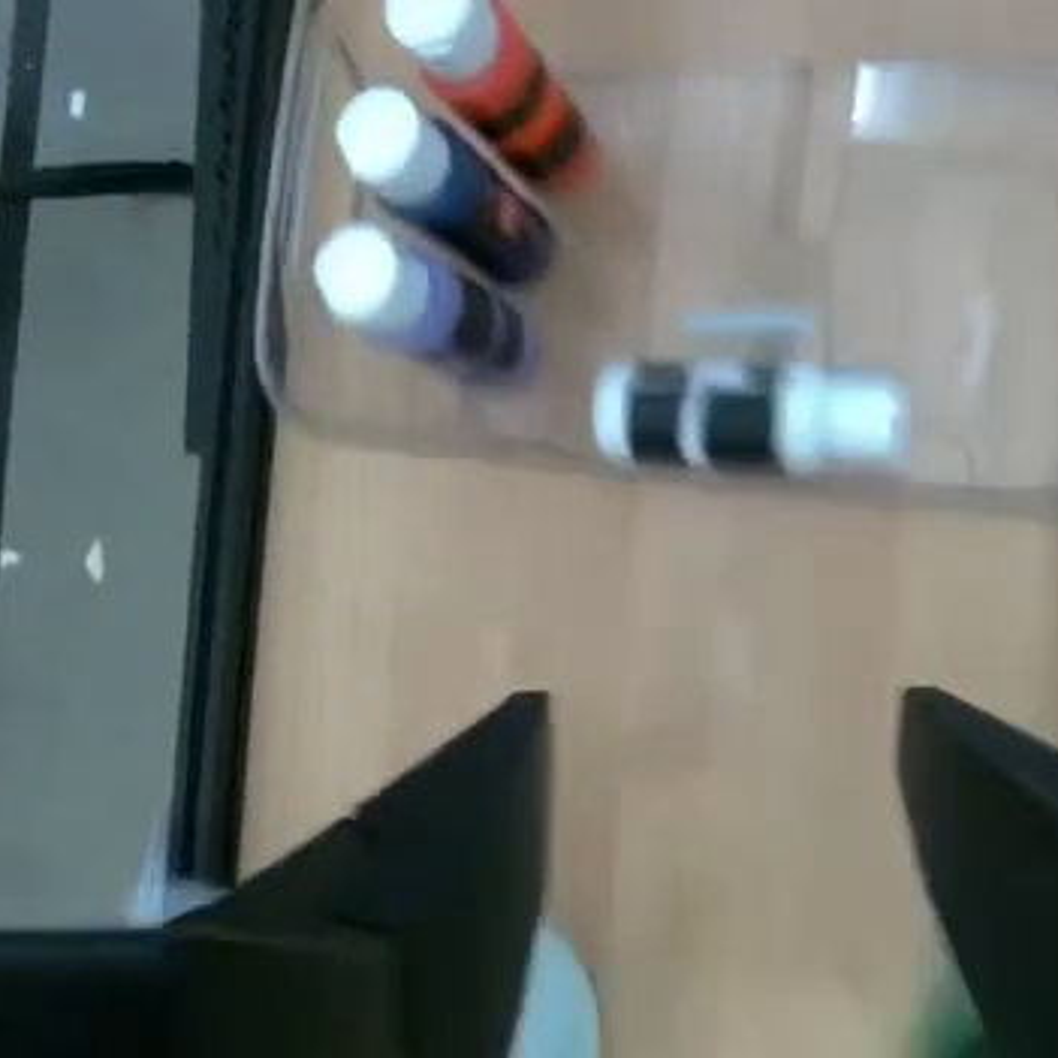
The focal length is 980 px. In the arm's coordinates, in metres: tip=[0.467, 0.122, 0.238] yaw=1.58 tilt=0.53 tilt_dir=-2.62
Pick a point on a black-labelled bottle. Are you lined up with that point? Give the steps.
Black-labelled bottle: at (429, 179)
Going straight down, the gripper lands at: (853, 680)
Gap right in the image ≈ -0.109 m
Gap up in the image ≈ 0.147 m
Image right, in the arm's axes = (cos(yaw), sin(yaw)) = (cos(1.58), sin(1.58)) = (-0.009, 1.000)
Image up, in the arm's axes = (-sin(yaw), cos(yaw)) = (-1.000, -0.009)
Move = gap right × image right + gap up × image up = -0.109 × (-0.009, 1.000) + 0.147 × (-1.000, -0.009) = (-0.146, -0.110) m
New position = tip + move = (0.467, 0.122) + (-0.146, -0.110) = (0.321, 0.012) m
Length of the move = √((-0.146)² + (-0.110)²) = 0.183 m
Lined up (within 0.02 m)? 0.183 ≥ 0.02, so no
